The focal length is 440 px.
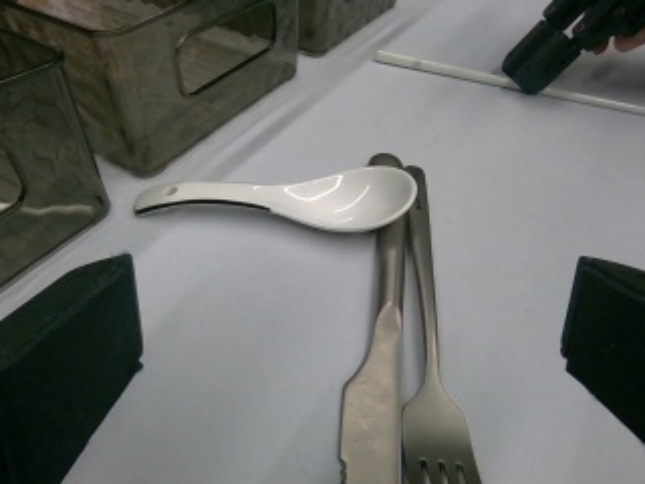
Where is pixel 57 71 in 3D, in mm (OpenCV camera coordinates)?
(-98, -63, 158)

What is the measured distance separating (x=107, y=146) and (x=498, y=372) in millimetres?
213

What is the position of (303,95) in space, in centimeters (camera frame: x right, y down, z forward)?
(-1.3, -10.0, 29.7)

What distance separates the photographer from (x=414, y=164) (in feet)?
0.83

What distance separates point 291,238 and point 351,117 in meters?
0.11

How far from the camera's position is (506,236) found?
0.22 meters

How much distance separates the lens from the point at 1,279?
0.17 meters

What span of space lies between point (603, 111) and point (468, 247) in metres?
0.19

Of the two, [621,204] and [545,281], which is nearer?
[545,281]

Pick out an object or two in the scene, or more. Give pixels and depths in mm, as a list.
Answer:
- white ceramic spoon (309, 196): 218 mm
- metal knife (377, 382): 162 mm

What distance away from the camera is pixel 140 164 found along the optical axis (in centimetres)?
22.3

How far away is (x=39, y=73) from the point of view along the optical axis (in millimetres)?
152

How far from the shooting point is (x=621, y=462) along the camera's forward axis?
0.15 metres

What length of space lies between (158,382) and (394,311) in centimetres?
9.5

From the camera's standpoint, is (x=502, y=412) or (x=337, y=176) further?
(x=337, y=176)

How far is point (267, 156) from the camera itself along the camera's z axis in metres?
0.25

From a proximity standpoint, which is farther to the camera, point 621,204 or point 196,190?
point 621,204

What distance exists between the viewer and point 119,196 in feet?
0.72
